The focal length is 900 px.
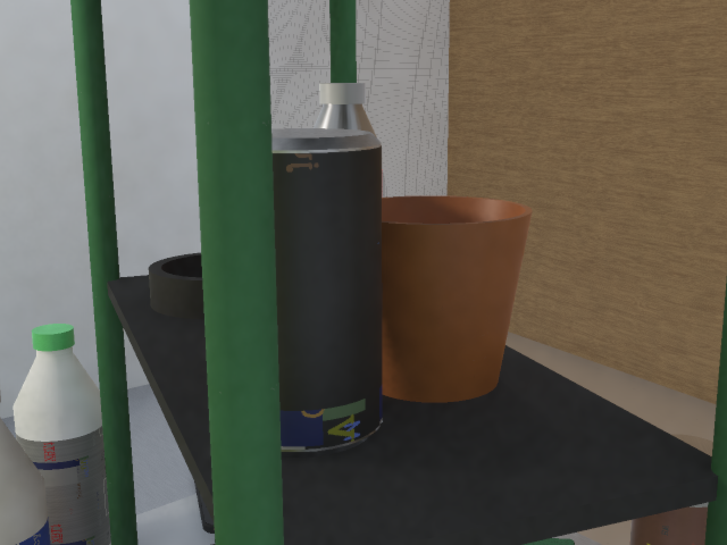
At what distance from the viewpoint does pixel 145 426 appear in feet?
3.274

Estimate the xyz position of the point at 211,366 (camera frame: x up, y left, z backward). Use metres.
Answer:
(-0.025, 0.041, -0.244)

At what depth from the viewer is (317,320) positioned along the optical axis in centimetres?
33.1

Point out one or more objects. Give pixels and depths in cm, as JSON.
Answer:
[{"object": "bottle", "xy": [65, 438], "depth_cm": 67.3}, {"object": "cup", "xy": [448, 293], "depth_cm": 38.3}]

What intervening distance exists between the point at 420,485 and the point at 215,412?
0.342ft

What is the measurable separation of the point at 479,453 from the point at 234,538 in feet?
0.413

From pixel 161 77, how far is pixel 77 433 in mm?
534

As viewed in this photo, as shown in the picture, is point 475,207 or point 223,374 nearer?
point 223,374

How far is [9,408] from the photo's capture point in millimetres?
1029

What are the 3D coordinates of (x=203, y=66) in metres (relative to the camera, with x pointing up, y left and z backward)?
(0.052, 0.040, -0.225)

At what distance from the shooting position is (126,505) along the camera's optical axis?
2.244 ft

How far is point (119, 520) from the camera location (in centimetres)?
68.5

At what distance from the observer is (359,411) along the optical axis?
34.9 cm

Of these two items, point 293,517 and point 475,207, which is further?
point 475,207

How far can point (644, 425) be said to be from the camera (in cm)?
37.4

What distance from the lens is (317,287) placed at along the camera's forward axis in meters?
0.329

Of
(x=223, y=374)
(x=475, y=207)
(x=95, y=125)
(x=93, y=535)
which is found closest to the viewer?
(x=223, y=374)

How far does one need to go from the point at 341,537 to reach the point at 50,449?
44.9 cm
